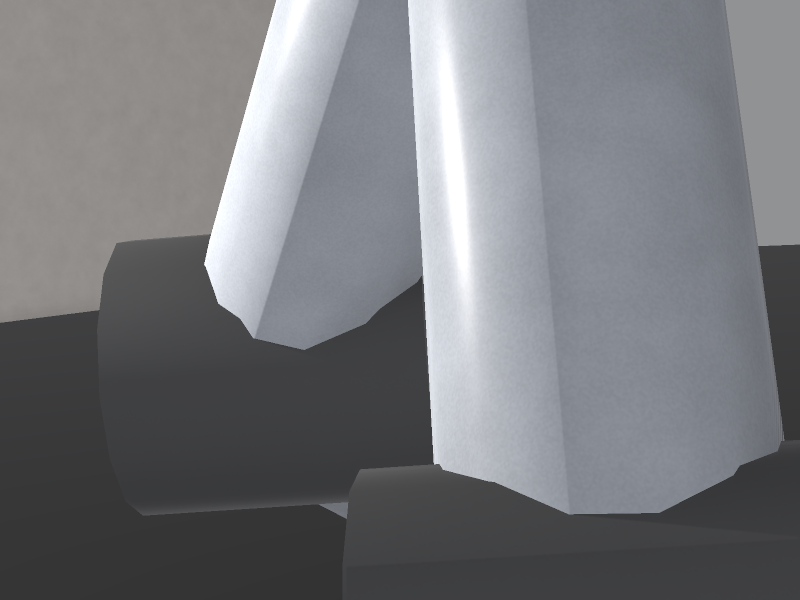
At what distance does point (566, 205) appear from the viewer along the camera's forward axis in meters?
0.285

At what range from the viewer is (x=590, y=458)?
0.269 m

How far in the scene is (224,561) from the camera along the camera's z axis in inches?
40.72

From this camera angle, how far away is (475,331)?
288 mm

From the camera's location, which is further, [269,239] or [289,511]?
[289,511]

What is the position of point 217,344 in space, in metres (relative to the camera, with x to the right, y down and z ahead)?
(-0.057, 0.014, 0.450)

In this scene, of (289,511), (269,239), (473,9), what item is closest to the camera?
(473,9)

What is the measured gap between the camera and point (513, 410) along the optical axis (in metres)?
0.278

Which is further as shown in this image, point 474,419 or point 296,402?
point 296,402

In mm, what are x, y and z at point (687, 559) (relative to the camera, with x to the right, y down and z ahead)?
(51, 46, 254)

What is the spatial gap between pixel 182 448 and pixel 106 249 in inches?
152.95

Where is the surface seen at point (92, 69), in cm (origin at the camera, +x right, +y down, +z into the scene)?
(-90.2, -67.6, 422.3)

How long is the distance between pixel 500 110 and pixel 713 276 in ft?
0.181

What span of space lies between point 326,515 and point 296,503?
26.95 inches

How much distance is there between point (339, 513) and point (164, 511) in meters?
0.069

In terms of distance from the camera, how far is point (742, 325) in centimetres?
28.7

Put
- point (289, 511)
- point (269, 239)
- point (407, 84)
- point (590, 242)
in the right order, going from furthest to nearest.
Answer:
1. point (289, 511)
2. point (269, 239)
3. point (407, 84)
4. point (590, 242)

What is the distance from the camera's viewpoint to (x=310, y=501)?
0.483m

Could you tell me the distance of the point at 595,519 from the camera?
264 mm

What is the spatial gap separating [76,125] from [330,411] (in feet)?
12.750

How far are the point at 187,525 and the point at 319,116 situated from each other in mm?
804

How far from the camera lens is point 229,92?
14.971 ft
